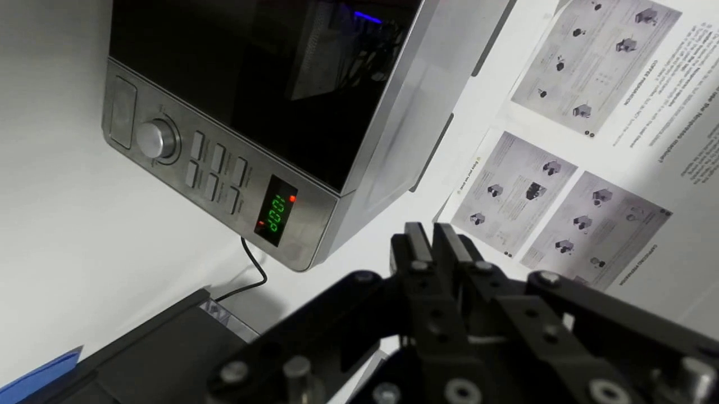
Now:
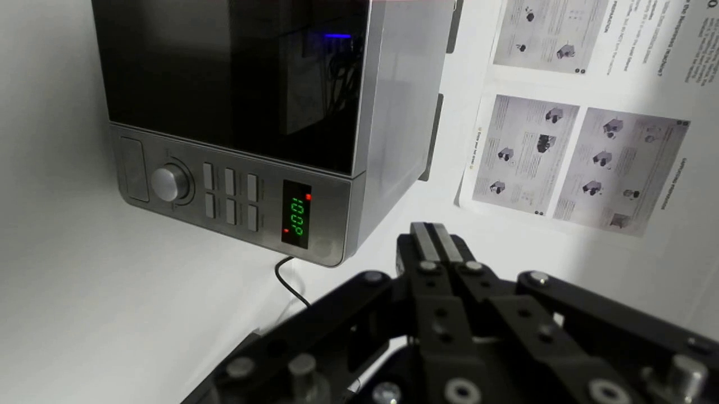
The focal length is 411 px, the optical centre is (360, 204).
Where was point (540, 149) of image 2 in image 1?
[528, 196]
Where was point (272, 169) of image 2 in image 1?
[263, 161]
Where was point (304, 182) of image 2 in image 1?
[292, 183]
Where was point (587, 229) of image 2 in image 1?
hidden
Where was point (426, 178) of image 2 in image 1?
[414, 189]
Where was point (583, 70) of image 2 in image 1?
[592, 134]
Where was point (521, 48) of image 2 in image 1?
[542, 94]
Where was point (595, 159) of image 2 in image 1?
[575, 221]
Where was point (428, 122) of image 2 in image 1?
[431, 142]
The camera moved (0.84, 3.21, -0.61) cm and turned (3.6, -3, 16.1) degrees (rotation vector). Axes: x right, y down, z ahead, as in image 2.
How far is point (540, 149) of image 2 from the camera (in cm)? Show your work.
Same point in image 1: (528, 196)
Lens distortion: small
With the camera's turn undone = (528, 196) rotated by (-3.6, 3, -16.1) degrees = (547, 171)
Parallax in y = 171 − 149 = 22 px
Pixels from centre = 171 − 204 = -33 px
Depth = (focal length × move down − pixels from centre × move ahead) / parallax = (411 × 3.21 − (-33) × (-0.61)) / 22 = (1319.31 − 20.13) / 22 = 1299.18 / 22 = 59.1 cm
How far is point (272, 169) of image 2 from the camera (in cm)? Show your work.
Same point in image 1: (263, 161)
Lens distortion: small
With the camera's turn undone = (263, 161) rotated by (-3.6, 3, -16.1) degrees = (281, 212)
Parallax in y = 212 − 169 = 43 px
Pixels from centre = 212 − 204 = 8 px
Depth = (focal length × move down − pixels from centre × move ahead) / parallax = (411 × 3.21 − 8 × (-0.61)) / 43 = (1319.31 − (-4.88)) / 43 = 1324.19 / 43 = 30.8 cm
